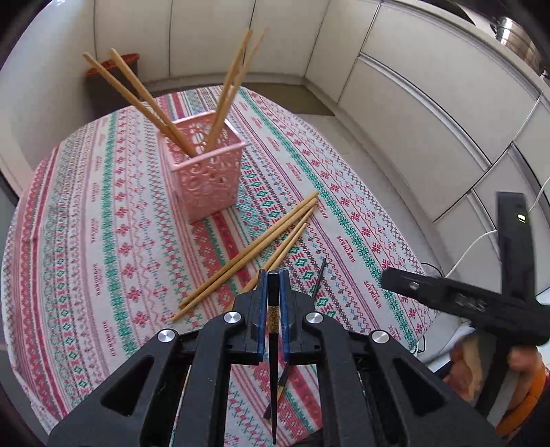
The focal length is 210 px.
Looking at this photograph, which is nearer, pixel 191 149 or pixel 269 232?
pixel 191 149

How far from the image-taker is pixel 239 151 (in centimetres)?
19.3

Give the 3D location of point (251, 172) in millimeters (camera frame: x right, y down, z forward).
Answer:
(-35, -78, 306)

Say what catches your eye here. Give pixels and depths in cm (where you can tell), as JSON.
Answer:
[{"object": "black chopstick", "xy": [273, 361]}, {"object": "pink lattice basket", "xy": [206, 175], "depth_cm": 19.2}, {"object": "patterned tablecloth", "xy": [103, 241], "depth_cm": 20.2}]

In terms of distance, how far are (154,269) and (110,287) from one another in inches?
2.47

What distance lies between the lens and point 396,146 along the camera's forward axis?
692 mm

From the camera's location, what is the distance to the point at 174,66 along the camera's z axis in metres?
0.766

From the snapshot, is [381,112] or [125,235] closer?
[125,235]

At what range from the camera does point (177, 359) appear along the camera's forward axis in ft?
0.200

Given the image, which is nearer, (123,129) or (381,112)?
(123,129)

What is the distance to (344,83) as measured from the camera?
0.824 m

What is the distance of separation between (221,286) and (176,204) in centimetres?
12.2

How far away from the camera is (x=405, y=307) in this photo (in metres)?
0.238

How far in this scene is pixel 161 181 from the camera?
0.265 metres

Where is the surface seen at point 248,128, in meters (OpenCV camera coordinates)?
(-0.050, -0.181, 0.365)

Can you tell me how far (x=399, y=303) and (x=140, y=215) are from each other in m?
0.363

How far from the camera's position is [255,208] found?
10.73 inches

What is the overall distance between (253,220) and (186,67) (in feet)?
3.496
